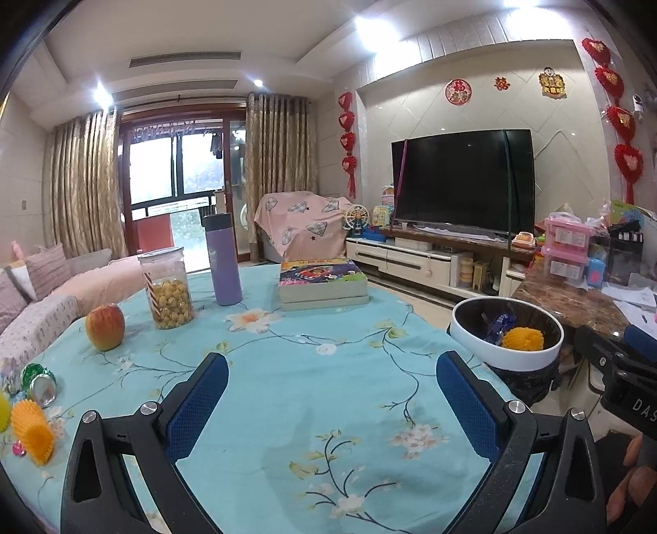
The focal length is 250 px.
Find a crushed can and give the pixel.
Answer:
[41,388]

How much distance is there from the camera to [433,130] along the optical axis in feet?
5.420

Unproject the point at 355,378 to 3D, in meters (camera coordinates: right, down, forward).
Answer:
(0.026, 0.112, 0.279)

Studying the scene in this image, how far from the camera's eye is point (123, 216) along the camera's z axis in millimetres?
2007

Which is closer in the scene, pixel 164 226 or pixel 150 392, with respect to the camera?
pixel 150 392

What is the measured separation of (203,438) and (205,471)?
0.042 meters

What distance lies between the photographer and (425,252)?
168.8 cm

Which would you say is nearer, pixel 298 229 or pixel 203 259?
pixel 298 229

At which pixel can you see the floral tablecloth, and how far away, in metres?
(288, 362), 0.318 metres

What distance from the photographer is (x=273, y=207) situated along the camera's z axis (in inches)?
100.22

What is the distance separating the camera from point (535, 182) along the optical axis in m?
1.132

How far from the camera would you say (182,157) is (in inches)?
119.32

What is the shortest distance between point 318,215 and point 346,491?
234.9 centimetres

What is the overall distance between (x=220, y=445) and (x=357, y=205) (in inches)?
90.64

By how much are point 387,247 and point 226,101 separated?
2.516 m

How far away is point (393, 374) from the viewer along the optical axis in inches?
11.04

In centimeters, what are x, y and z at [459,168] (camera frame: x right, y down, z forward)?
(84.9, -76.3, 143.2)

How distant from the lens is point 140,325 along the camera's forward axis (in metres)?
0.420

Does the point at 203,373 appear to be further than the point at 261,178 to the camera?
No
